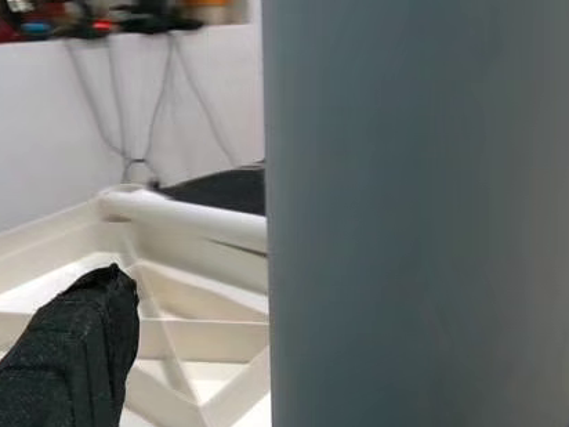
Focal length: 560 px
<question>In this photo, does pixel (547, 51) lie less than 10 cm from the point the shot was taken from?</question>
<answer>Yep.</answer>
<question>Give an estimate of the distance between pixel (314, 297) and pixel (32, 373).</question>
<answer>3.6 cm.</answer>
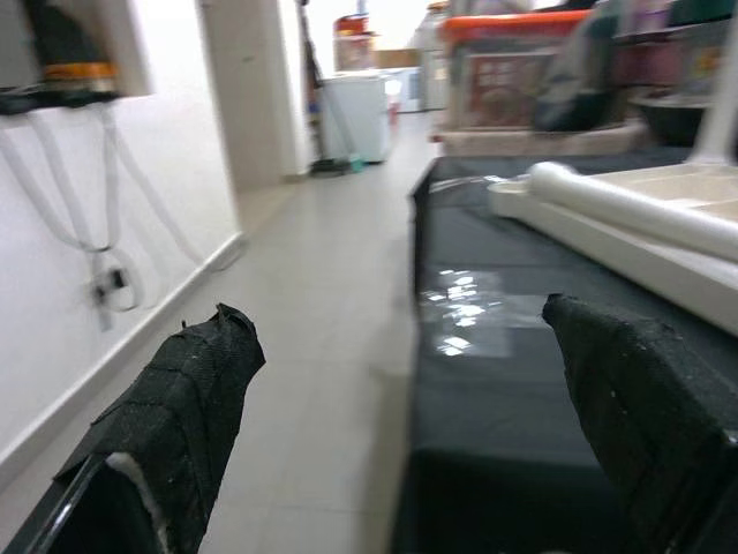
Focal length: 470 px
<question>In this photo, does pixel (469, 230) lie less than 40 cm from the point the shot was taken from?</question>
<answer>Nope.</answer>
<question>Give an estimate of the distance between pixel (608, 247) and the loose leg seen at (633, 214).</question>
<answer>4.1 cm.</answer>
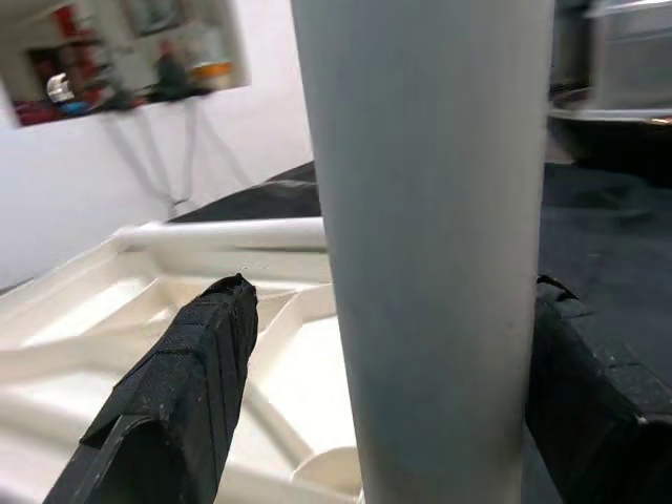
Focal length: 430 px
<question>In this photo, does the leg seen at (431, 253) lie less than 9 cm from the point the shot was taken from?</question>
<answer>Yep.</answer>
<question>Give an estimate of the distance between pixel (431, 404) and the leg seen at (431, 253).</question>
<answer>2.7 cm.</answer>
